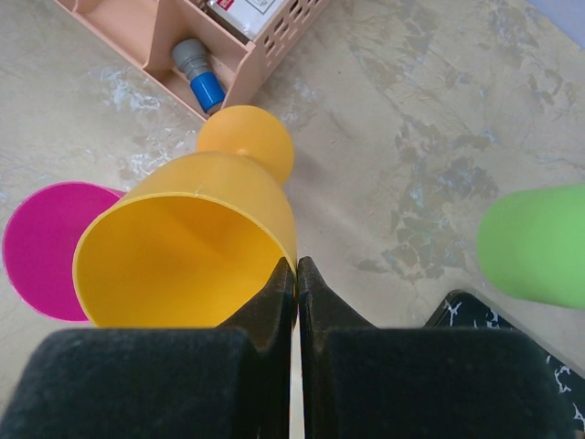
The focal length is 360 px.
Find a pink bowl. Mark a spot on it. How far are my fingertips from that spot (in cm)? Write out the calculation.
Where the fingertips would meet: pixel (295, 262), depth ~ 15.0 cm
Pink bowl: pixel (46, 228), depth ~ 22.1 cm
Ahead = object depth - fingertip depth = 22.1 - 15.0 = 7.1 cm
Right of the fingertips ~ -15.6 cm
Down from the fingertips ~ -1.3 cm
Distance = sqrt(ahead**2 + right**2 + down**2) = sqrt(7.1**2 + (-15.6)**2 + (-1.3)**2) = 17.2 cm
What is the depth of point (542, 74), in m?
0.385
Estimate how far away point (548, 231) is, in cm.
20.4
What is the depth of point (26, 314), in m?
0.366
